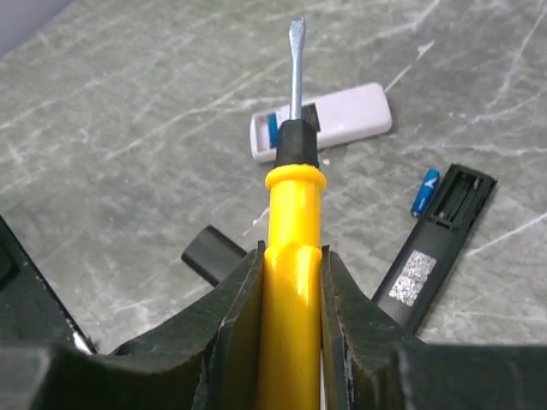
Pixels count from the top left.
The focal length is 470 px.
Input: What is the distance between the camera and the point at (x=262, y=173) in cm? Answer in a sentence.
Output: The distance between the lens and the point at (x=262, y=173) is 44.8 centimeters.
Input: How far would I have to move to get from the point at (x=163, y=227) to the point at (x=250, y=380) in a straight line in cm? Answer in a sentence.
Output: Taking depth into account, the point at (x=163, y=227) and the point at (x=250, y=380) are 34.8 centimeters apart.
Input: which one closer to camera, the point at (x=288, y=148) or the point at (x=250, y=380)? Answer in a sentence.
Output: Comparing the point at (x=288, y=148) and the point at (x=250, y=380), the smaller distance from the camera belongs to the point at (x=250, y=380).
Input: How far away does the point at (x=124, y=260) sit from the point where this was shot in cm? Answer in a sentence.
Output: In camera coordinates, the point at (x=124, y=260) has a depth of 44.6 centimeters.
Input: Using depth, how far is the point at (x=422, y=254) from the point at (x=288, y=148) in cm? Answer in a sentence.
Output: From the point at (x=422, y=254) to the point at (x=288, y=148) it is 23.1 centimeters.
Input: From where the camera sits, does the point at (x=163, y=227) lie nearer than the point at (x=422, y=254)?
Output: no
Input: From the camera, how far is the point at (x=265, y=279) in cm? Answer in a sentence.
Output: The estimated depth of the point at (x=265, y=279) from the camera is 12.9 centimeters.
